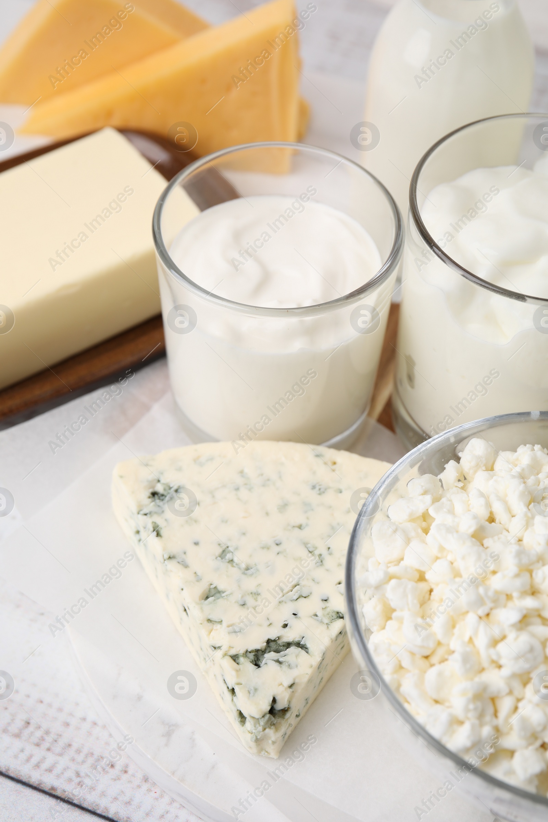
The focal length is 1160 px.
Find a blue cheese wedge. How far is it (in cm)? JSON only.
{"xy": [250, 567], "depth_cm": 35.0}
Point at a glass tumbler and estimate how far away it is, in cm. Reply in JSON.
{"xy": [276, 343], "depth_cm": 35.7}
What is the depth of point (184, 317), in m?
0.367
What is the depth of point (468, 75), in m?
0.401
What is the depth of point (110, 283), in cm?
41.9
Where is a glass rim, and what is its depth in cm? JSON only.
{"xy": [277, 311], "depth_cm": 34.4}
